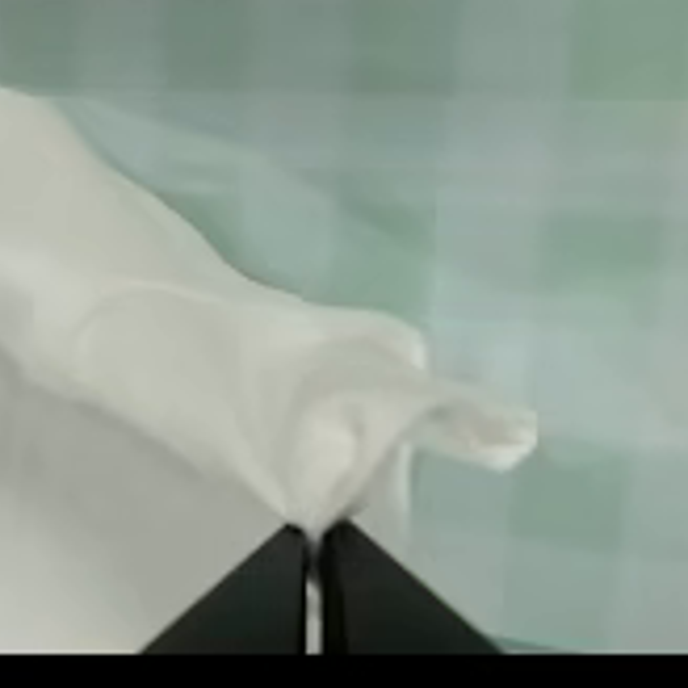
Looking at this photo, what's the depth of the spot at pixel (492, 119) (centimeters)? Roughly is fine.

34

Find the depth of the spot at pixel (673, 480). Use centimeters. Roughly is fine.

34

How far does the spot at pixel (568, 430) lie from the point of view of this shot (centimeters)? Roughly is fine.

35

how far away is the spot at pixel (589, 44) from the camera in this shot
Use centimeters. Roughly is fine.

33

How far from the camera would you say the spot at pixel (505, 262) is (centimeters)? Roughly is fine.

35

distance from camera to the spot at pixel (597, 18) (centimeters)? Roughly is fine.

33

